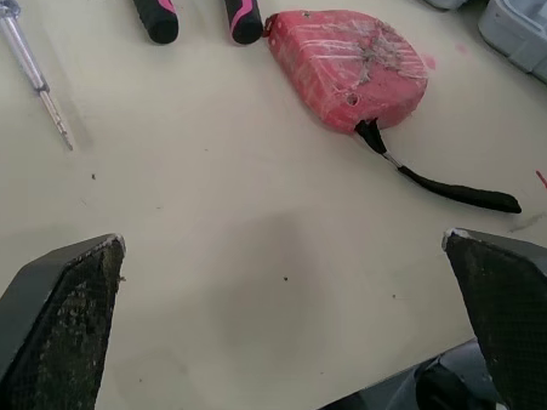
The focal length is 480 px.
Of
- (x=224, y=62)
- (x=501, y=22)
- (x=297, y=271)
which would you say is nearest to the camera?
(x=297, y=271)

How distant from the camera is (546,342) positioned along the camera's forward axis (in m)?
0.072

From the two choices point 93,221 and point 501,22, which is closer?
point 93,221

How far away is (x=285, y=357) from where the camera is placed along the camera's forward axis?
137 mm

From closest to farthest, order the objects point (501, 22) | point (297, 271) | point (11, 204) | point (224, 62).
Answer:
point (11, 204) < point (297, 271) < point (224, 62) < point (501, 22)

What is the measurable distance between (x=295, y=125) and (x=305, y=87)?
0.017 metres

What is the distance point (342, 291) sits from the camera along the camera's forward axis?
0.502ft

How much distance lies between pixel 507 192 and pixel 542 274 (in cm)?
14.1

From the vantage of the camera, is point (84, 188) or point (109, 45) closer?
point (84, 188)

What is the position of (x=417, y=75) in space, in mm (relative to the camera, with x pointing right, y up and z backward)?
(59, 53, -197)

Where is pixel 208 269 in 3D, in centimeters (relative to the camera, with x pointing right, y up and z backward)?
(-1.9, -1.9, -14.0)

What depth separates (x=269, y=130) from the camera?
0.172 meters

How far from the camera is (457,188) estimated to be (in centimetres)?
18.9

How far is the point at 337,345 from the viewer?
0.145m

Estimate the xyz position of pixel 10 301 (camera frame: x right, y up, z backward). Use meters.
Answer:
(-0.037, -0.014, -0.065)

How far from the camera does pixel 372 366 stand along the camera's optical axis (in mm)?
146

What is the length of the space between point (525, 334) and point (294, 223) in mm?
89

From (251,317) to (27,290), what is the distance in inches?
3.13

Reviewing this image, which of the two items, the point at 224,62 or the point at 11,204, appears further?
the point at 224,62

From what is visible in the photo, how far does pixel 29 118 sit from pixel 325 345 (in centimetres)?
11.3

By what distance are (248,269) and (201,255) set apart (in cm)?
1.5

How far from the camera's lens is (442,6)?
25.2cm

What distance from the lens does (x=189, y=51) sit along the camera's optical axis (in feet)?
0.581
